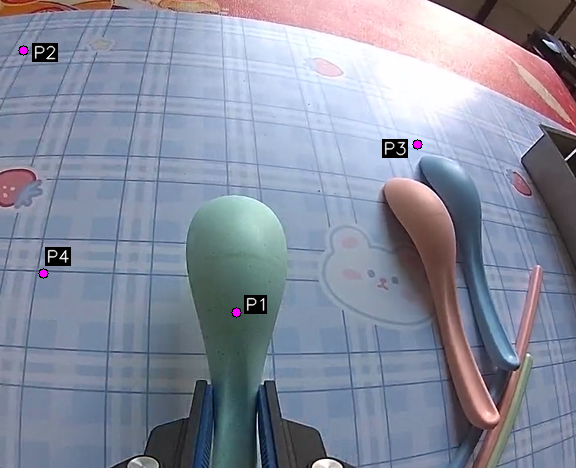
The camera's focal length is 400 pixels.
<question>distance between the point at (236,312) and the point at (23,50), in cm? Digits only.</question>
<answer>24.6</answer>
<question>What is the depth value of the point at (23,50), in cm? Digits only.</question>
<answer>21.2</answer>
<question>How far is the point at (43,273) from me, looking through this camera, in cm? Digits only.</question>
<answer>14.4</answer>
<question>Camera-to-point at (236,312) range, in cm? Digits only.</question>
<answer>11.7</answer>
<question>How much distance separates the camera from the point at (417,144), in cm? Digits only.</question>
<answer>26.2</answer>
